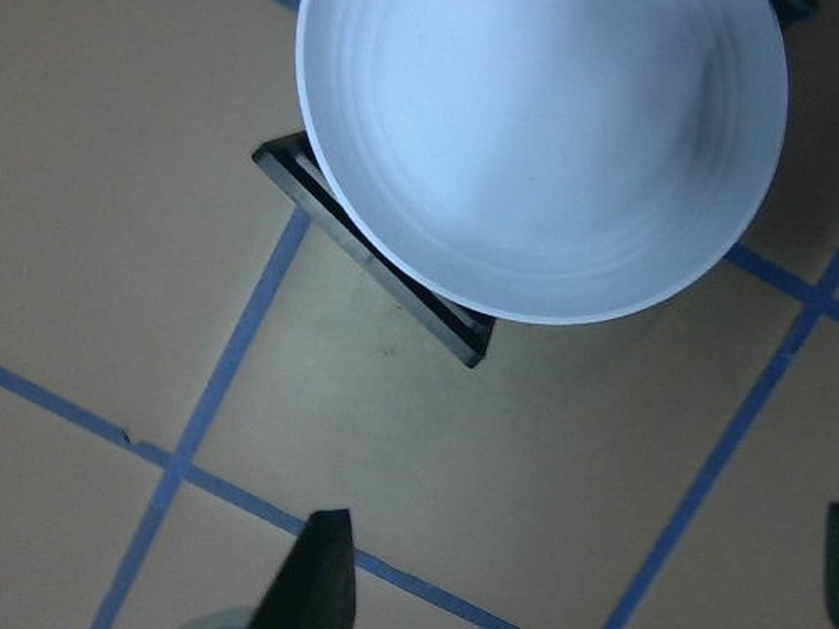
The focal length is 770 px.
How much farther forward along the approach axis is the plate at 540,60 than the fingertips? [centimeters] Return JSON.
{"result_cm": 19}

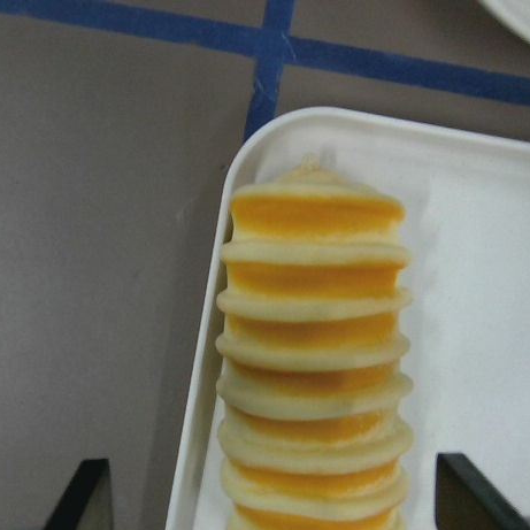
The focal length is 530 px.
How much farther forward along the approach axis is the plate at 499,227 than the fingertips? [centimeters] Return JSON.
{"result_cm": 5}

